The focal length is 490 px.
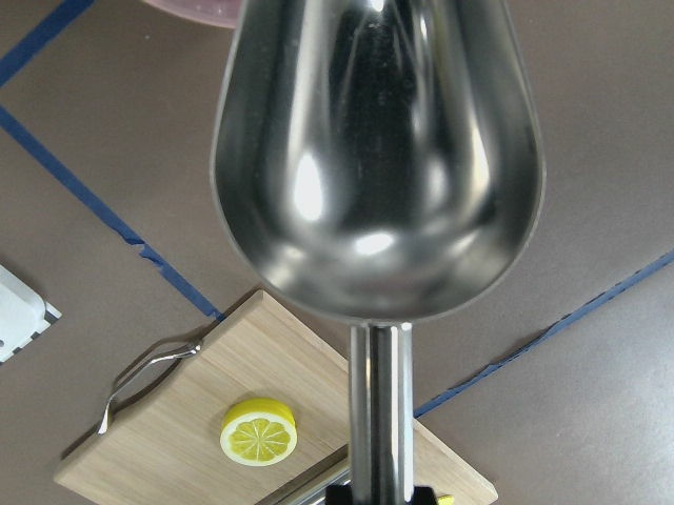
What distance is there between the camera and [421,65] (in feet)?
0.333

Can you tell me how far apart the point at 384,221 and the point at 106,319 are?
1.020 ft

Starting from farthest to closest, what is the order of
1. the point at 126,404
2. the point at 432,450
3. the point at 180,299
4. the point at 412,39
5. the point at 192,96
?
the point at 432,450 > the point at 126,404 > the point at 180,299 > the point at 192,96 > the point at 412,39

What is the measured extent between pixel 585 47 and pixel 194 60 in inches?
9.72

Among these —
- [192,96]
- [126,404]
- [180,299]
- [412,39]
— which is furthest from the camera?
[126,404]

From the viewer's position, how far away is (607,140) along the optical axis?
345 mm

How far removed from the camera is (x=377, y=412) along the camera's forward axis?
11.2cm

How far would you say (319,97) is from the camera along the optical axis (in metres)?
0.103

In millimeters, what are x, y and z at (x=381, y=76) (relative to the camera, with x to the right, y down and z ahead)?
(9, -36, 100)

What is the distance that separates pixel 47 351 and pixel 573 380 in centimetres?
44.0

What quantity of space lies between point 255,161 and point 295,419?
12.79 inches

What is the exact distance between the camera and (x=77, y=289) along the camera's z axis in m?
0.341

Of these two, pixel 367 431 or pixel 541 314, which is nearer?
pixel 367 431

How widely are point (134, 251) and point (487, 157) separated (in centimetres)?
28.3

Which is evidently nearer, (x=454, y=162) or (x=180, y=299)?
(x=454, y=162)

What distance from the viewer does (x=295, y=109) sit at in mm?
106

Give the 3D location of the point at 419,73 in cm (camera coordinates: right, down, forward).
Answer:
(1.7, -3.7, 10.2)

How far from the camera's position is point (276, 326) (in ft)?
1.171

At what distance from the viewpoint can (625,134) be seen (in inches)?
13.59

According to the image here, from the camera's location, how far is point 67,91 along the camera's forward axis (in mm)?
286

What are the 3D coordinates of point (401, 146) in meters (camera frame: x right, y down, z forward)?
(0.014, -0.022, 0.104)

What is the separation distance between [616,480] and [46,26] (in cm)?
64.2
